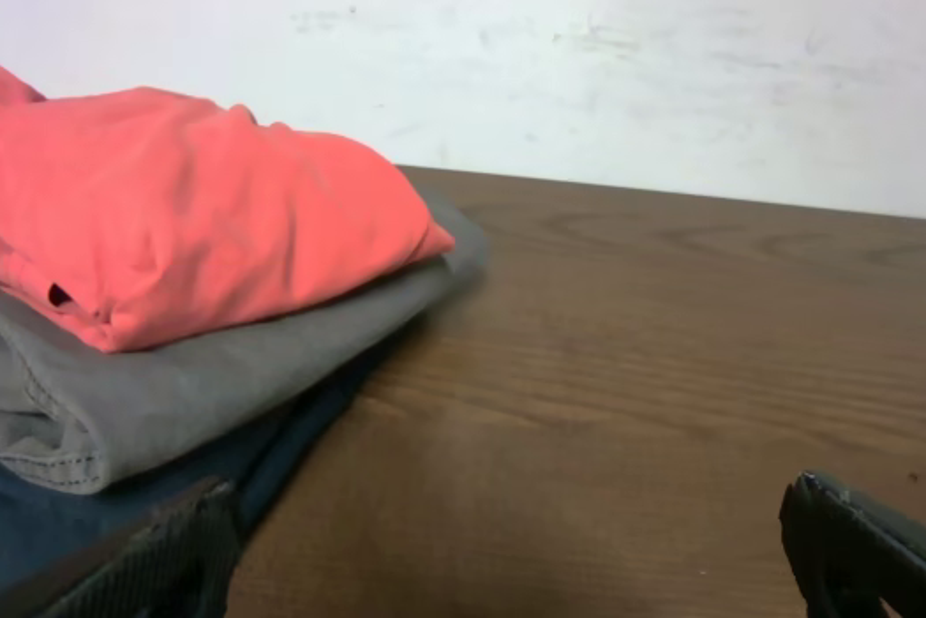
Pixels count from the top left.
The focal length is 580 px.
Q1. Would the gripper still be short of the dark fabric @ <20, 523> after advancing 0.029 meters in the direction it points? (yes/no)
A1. Yes

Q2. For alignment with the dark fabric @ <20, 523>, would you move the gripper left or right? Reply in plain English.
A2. left

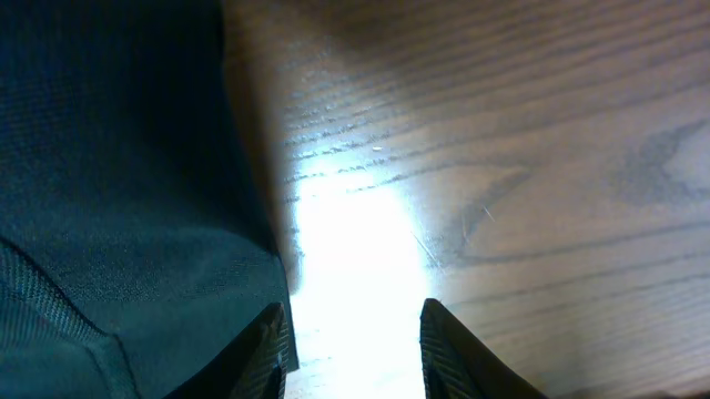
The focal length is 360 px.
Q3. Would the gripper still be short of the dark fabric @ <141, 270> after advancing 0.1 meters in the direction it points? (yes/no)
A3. No

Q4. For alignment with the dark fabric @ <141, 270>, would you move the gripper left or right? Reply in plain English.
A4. left

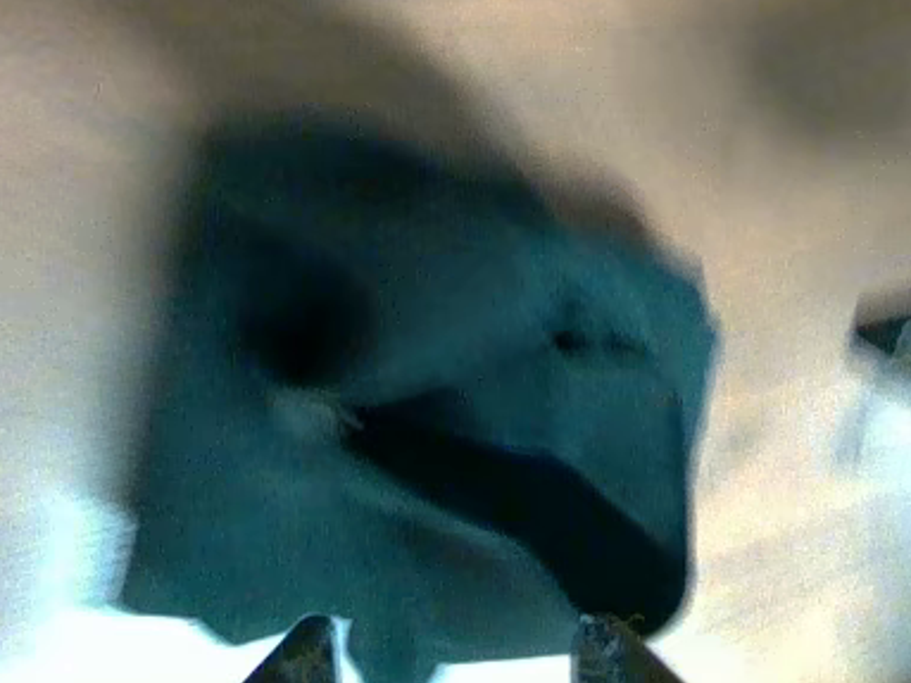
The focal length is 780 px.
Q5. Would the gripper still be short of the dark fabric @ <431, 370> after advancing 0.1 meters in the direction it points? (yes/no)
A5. Yes

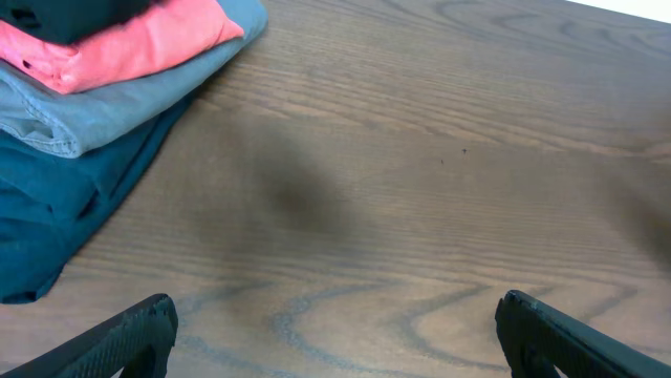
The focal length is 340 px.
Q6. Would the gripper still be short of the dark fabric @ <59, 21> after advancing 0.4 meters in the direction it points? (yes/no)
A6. No

